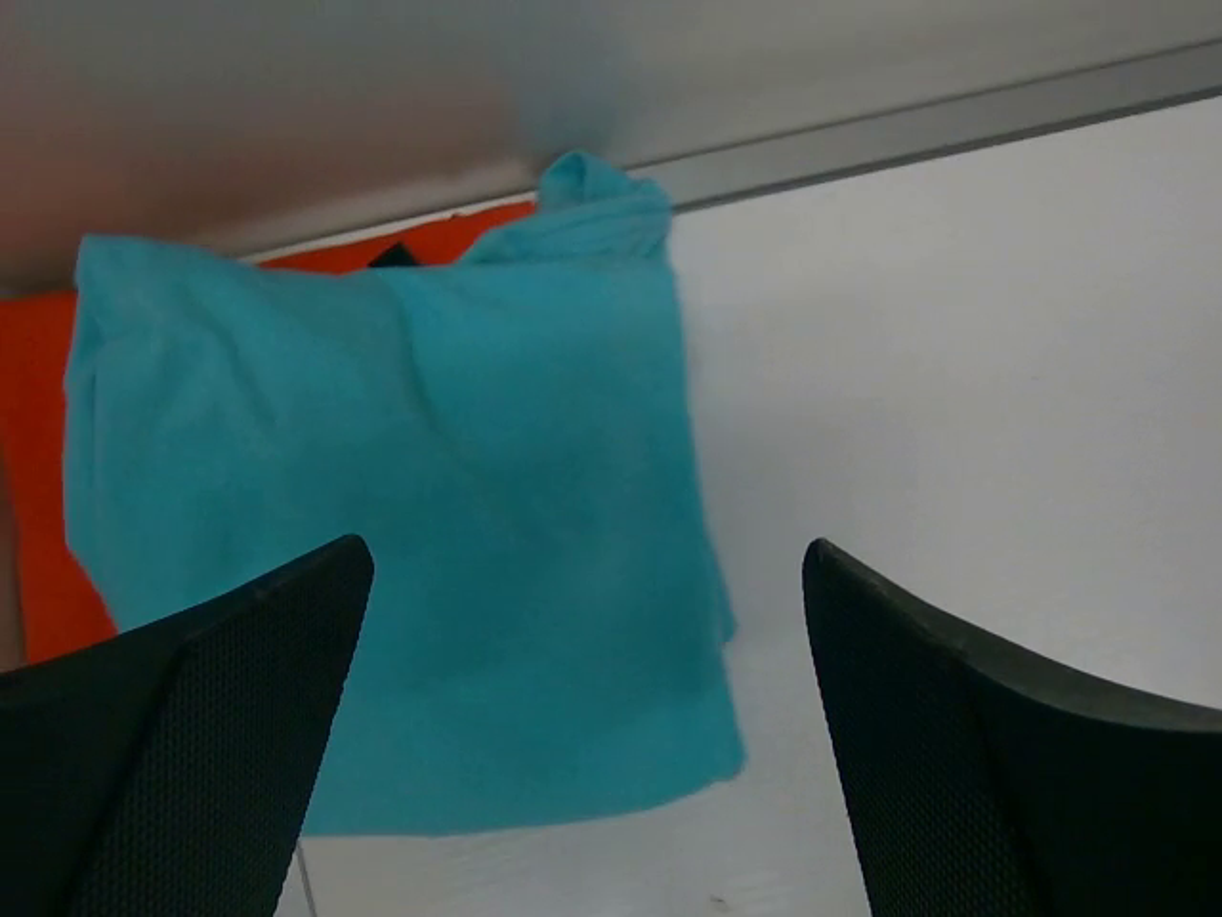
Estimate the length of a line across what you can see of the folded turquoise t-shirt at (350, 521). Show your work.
Actual size ~ 21.6 cm
Endpoints: (81, 564), (696, 468)
Apparent size = sqrt((696 - 81)**2 + (564 - 468)**2) = 622 px
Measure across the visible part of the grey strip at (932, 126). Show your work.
Actual size ~ 2.3 cm
Endpoints: (927, 103), (939, 156)
Apparent size = sqrt((939 - 927)**2 + (156 - 103)**2) = 54 px
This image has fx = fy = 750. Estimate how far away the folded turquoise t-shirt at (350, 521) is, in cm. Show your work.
Distance from the camera = focal length * actual size / apparent size = 750 * 21.6 / 622 = 26.0 cm
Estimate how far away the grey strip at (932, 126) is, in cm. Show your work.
Distance from the camera = focal length * actual size / apparent size = 750 * 2.3 / 54 = 31.9 cm
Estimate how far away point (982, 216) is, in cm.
32.9
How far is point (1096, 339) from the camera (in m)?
0.33
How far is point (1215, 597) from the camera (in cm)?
32.6
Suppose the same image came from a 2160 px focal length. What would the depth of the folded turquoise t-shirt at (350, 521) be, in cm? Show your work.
Distance from the camera = focal length * actual size / apparent size = 2160 * 21.6 / 622 = 75.0 cm
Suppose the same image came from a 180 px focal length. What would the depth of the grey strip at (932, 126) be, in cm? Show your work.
Distance from the camera = focal length * actual size / apparent size = 180 * 2.3 / 54 = 7.7 cm
